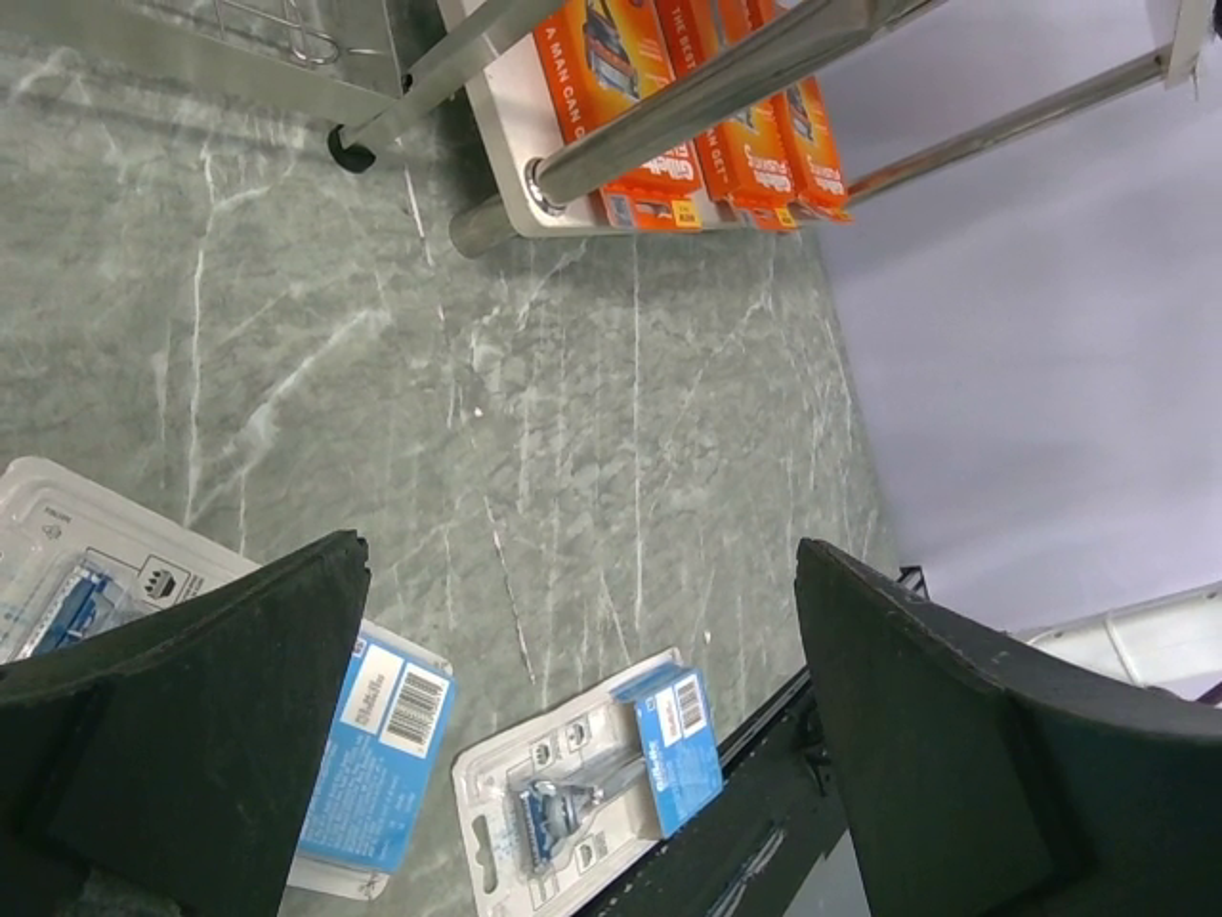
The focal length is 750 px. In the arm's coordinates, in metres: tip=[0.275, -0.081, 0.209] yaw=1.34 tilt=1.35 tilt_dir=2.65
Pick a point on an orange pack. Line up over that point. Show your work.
Orange pack: pixel (604, 58)
Where the gripper would land: (185, 630)
Offset right in the picture ≈ 0.119 m
Offset up in the picture ≈ 0.318 m
Picture right, in the arm's axes = (cos(yaw), sin(yaw)) = (cos(1.34), sin(1.34)) = (0.229, 0.973)
Picture up, in the arm's axes = (-sin(yaw), cos(yaw)) = (-0.973, 0.229)
Move = offset right * picture right + offset up * picture up = 0.119 * (0.229, 0.973) + 0.318 * (-0.973, 0.229) = (-0.282, 0.189) m
Target = tip + move = (0.275, -0.081) + (-0.282, 0.189) = (-0.007, 0.108) m
Distance to move = sqrt((-0.282)^2 + 0.189^2) = 0.339 m
Lined up before moving (within 0.02 m)? 0.339 >= 0.02, so no
